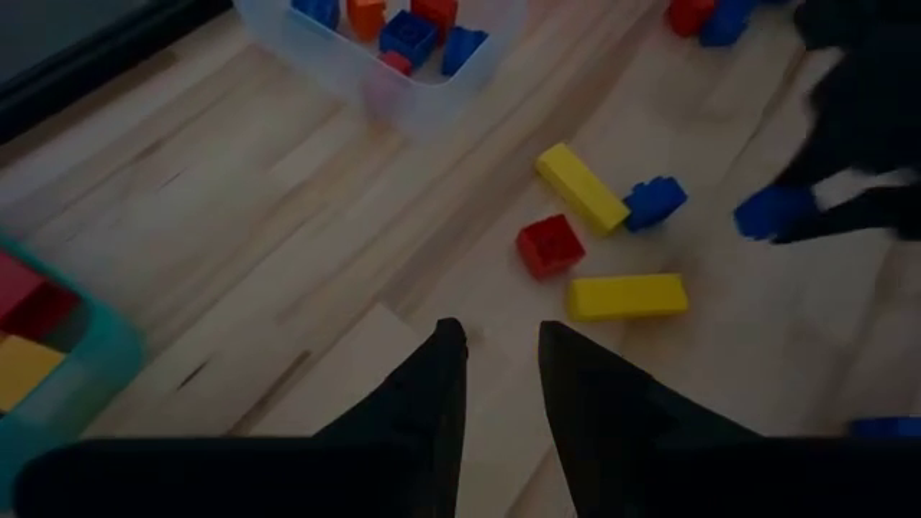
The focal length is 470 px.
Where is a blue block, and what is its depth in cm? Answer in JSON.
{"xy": [655, 202], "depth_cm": 30.9}
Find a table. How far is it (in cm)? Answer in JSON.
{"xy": [720, 302], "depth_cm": 32.3}
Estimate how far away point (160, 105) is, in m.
0.323
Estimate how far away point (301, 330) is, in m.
0.278
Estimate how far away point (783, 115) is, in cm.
40.2
